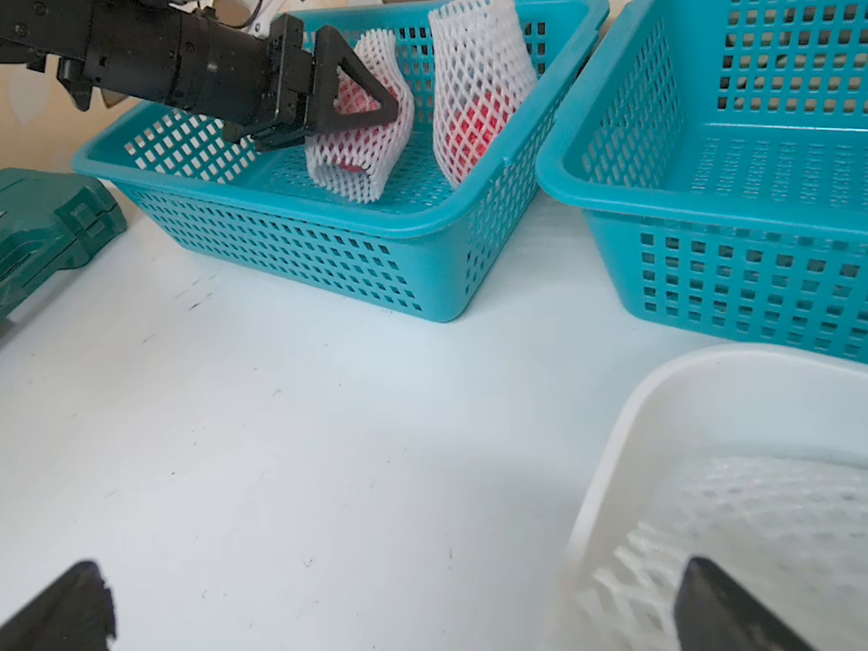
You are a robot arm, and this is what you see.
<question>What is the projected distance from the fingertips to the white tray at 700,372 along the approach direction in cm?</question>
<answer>12.8 cm</answer>
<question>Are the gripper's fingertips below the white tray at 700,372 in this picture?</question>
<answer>yes</answer>
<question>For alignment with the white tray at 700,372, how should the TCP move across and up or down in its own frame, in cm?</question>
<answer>right by 12.8 cm, then down by 4.8 cm</answer>
